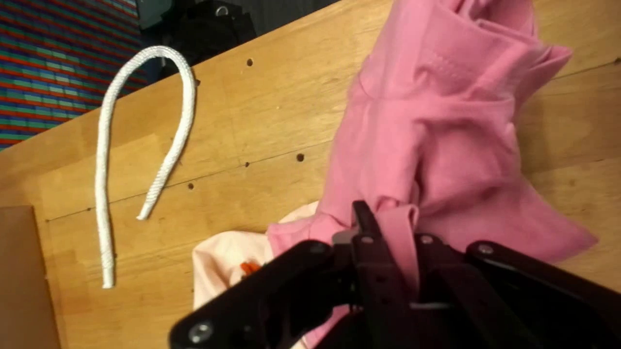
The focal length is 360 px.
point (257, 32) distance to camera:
1460 mm
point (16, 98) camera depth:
1003 mm
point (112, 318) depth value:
518 mm
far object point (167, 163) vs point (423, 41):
point (167, 163)
